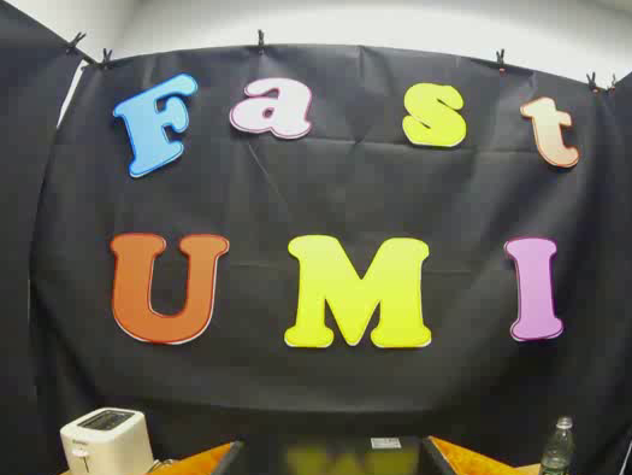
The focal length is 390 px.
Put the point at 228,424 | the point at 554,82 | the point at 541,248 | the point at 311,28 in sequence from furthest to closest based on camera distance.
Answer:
the point at 311,28 → the point at 554,82 → the point at 541,248 → the point at 228,424

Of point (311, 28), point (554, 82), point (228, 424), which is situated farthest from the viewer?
point (311, 28)

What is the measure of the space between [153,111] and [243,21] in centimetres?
72.8

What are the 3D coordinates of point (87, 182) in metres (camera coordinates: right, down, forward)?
(-0.625, -0.185, 0.912)

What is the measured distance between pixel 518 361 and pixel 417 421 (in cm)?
29.8

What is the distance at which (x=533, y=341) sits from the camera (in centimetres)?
79.7

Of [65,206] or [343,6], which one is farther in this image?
[343,6]

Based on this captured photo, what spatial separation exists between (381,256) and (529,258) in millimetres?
380

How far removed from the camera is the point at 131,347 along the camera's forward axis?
2.607 feet

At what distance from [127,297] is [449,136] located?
0.95m

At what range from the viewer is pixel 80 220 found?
0.87 metres

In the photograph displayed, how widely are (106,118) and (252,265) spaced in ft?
2.30

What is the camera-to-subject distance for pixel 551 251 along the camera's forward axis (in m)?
0.85

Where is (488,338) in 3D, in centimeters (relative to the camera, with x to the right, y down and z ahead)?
(40.2, 26.1, 80.5)

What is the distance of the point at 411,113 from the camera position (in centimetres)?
99.7

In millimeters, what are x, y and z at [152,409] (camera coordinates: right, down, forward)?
(-388, 436, 747)

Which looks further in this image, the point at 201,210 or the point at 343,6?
the point at 343,6

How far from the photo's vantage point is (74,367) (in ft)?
2.55

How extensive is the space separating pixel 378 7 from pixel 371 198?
3.238 feet

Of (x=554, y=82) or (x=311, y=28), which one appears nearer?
(x=554, y=82)

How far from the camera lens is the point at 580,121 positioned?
963mm

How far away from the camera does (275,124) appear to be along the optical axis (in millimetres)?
1001

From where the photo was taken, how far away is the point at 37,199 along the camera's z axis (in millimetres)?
832
